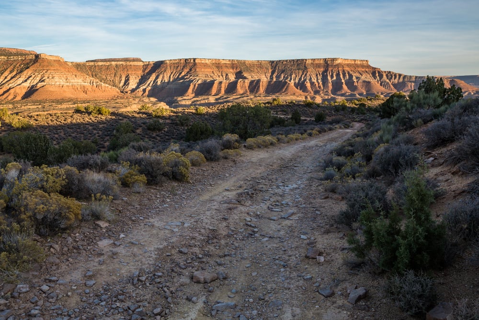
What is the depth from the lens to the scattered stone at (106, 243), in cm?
476.2
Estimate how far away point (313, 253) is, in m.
4.574
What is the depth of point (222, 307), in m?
3.535
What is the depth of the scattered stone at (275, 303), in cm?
355.3
